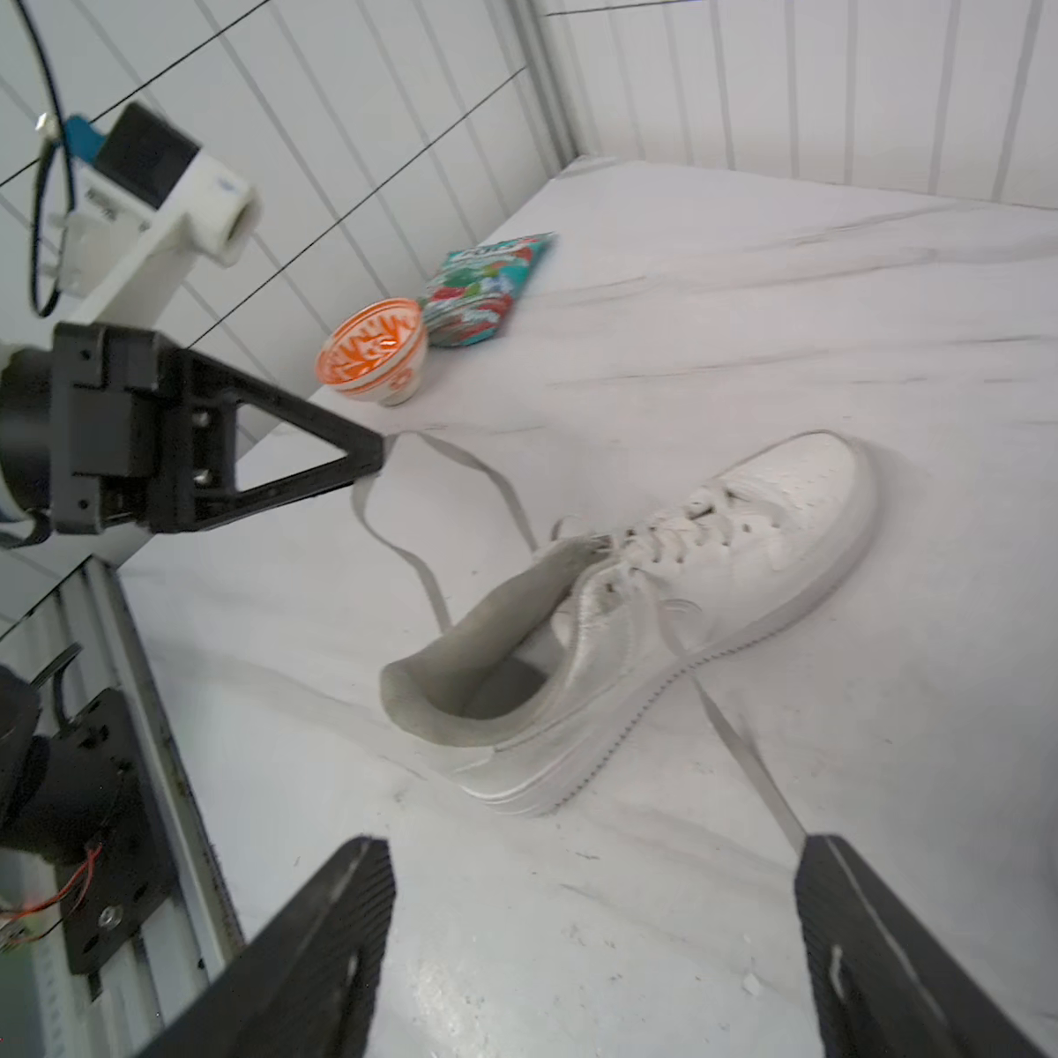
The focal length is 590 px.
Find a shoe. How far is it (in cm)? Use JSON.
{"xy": [573, 629], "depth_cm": 26.5}
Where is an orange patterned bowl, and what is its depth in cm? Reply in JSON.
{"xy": [361, 343], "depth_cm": 60.0}
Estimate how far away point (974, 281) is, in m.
0.426
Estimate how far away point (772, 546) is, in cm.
29.1
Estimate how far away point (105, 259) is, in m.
0.211
